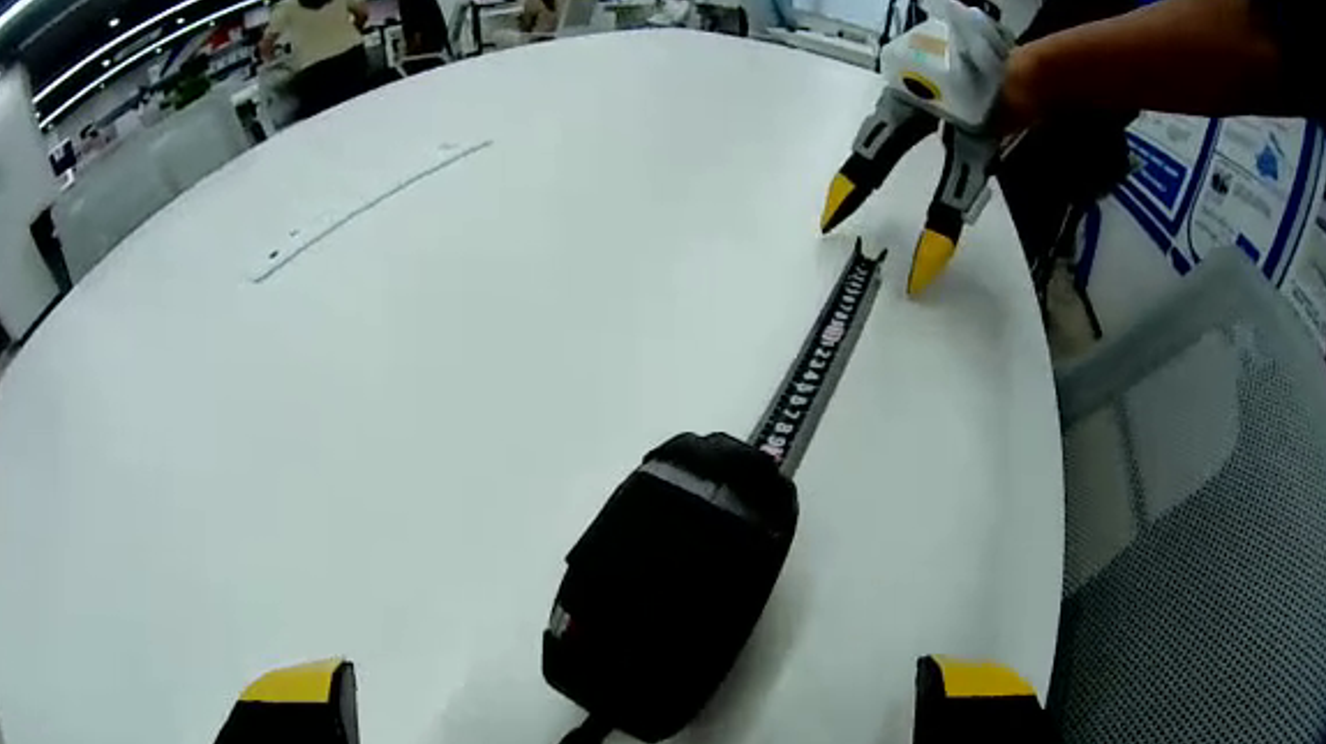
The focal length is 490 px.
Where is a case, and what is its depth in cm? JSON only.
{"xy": [668, 581], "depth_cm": 10.5}
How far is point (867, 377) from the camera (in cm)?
25.8
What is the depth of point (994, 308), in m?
0.322
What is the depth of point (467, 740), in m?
0.138
